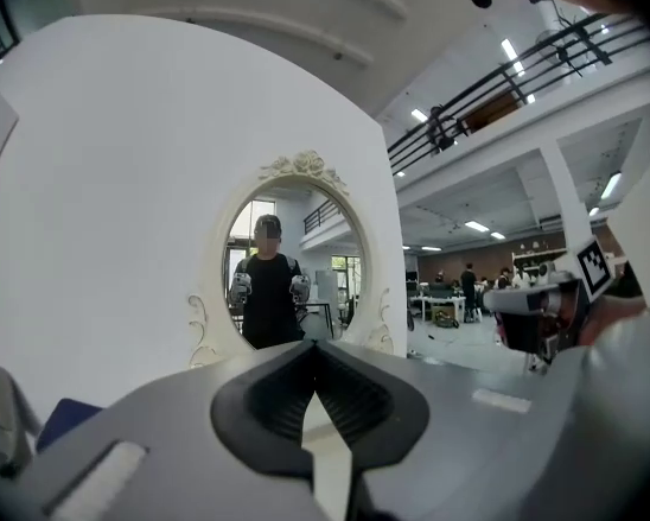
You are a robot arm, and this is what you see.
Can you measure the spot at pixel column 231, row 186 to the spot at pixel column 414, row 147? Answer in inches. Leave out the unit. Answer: 146.2
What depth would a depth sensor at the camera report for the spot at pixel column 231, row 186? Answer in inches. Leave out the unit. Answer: 16.5
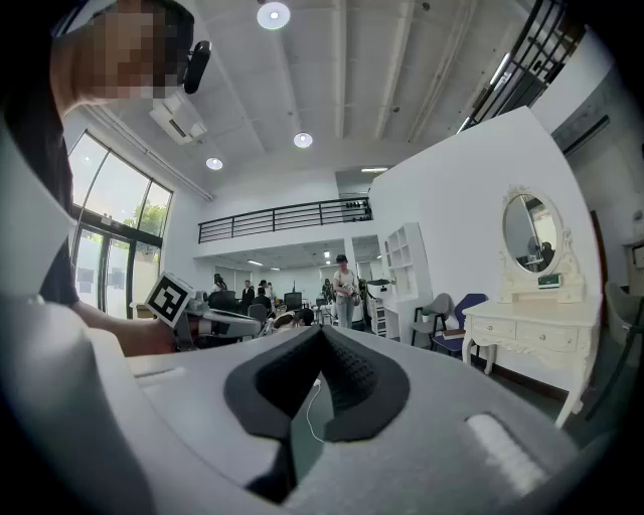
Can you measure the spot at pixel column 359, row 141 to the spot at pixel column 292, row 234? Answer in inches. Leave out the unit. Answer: 161.9
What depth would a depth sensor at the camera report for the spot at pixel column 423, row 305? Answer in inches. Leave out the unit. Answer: 74.0
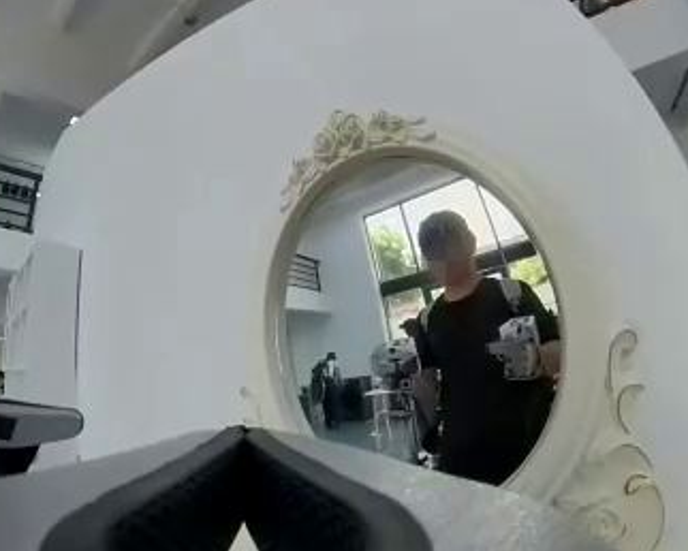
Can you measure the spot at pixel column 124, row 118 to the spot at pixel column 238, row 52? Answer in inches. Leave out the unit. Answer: 34.1
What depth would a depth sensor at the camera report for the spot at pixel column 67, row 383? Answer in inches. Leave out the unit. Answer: 42.1
